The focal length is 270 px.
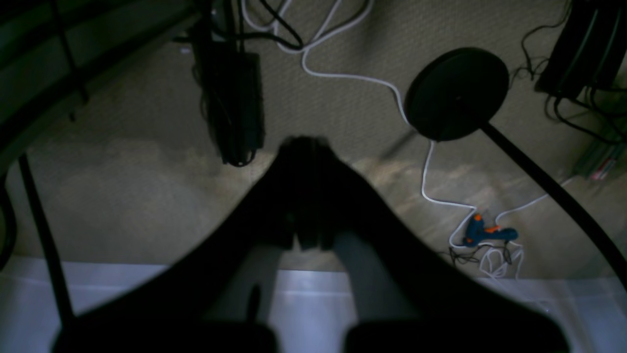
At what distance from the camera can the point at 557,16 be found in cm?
47.1

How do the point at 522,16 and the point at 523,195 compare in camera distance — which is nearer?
the point at 522,16

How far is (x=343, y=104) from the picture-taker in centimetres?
55.1

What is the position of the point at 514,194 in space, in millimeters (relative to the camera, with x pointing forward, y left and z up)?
(748, -559, -50)

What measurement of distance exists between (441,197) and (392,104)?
331 millimetres

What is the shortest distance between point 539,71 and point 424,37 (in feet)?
0.854

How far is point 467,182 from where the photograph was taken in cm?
70.8

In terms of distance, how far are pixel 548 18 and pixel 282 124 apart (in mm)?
525

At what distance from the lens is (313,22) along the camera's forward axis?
0.458m

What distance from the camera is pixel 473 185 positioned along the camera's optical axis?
0.717 meters

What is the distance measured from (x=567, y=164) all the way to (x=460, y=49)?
469 millimetres

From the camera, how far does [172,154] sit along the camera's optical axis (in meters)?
0.588

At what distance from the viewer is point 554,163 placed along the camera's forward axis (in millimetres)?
676

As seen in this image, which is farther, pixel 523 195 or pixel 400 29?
pixel 523 195

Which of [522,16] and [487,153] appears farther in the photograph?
[487,153]

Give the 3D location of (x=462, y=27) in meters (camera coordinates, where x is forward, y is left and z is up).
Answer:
(0.476, -0.264, 0.267)

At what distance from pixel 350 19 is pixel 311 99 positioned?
0.509 ft

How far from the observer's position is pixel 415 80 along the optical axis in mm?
534

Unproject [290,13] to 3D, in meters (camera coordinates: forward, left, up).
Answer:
(0.448, 0.040, 0.273)

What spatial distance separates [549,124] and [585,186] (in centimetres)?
28.3

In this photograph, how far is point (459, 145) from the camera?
2.097 ft
